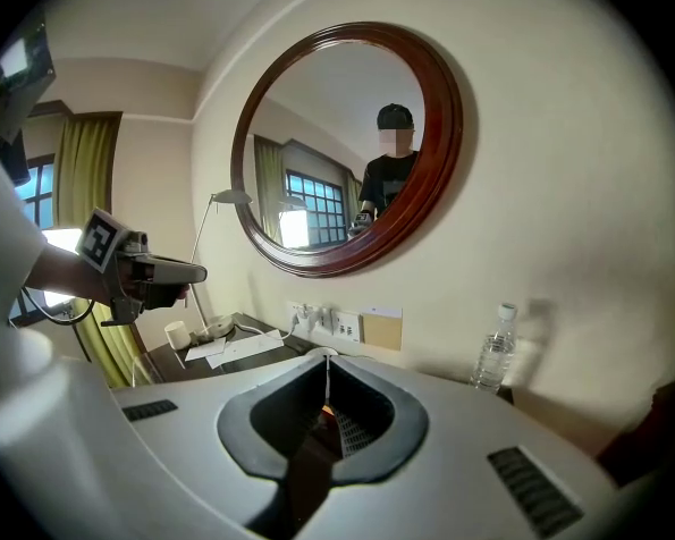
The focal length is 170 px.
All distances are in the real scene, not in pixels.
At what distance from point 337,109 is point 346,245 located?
0.348 meters

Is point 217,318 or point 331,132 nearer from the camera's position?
point 331,132

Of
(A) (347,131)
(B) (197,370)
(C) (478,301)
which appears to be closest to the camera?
(C) (478,301)

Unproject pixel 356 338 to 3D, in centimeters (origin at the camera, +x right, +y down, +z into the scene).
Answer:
(5.4, 19.0, 45.3)

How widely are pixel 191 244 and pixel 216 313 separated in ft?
1.871

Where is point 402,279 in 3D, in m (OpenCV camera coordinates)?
(0.142, 0.021, 0.361)

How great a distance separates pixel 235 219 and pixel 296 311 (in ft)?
1.675

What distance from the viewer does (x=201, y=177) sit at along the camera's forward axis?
33.64 inches

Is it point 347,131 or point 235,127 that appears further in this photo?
point 235,127

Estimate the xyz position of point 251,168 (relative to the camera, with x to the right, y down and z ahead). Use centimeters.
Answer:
(-33.3, -39.5, 55.9)

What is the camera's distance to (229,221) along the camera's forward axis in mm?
724

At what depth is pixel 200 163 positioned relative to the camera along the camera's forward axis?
84.4 cm

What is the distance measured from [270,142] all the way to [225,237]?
1.778ft

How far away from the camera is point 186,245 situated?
1014 mm

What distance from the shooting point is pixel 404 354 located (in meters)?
0.393

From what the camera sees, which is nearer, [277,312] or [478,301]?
[478,301]

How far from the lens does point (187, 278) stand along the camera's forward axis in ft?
0.639

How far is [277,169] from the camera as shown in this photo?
1.595 ft

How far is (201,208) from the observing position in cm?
92.0

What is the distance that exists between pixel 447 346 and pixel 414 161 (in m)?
0.398

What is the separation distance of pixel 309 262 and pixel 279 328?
0.366 metres

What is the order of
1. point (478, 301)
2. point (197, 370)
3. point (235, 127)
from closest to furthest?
point (478, 301)
point (197, 370)
point (235, 127)

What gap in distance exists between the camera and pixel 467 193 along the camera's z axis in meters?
0.254
